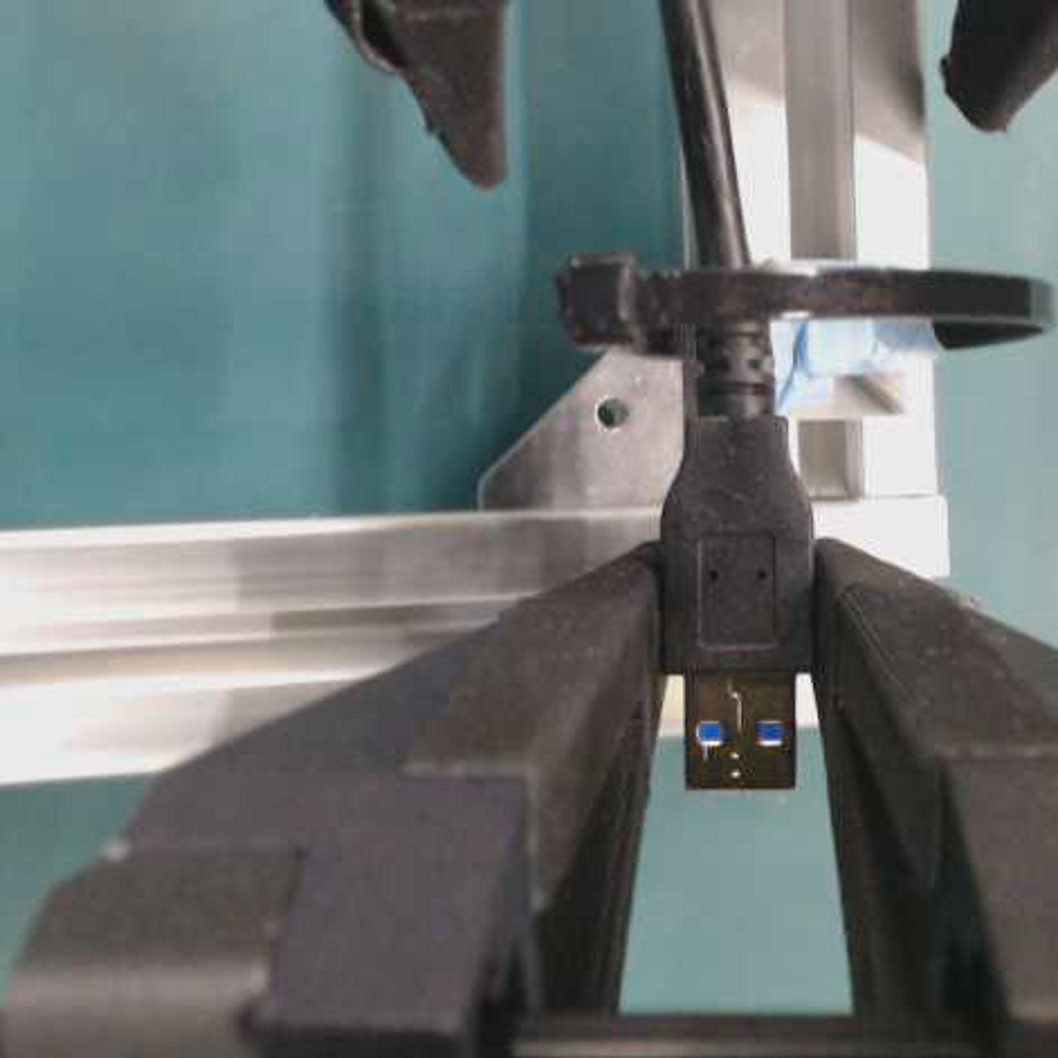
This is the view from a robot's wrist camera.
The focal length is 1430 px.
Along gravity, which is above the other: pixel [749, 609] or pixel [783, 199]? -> pixel [749, 609]
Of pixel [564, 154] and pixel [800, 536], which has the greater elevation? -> pixel [800, 536]
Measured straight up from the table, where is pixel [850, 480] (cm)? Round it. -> around 3 cm
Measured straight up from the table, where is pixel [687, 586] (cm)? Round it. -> around 8 cm
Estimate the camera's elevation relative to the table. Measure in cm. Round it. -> around 21 cm
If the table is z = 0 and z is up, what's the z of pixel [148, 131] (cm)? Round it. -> around 0 cm
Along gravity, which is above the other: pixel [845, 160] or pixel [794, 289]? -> pixel [794, 289]
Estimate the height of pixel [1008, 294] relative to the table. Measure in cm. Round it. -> around 8 cm
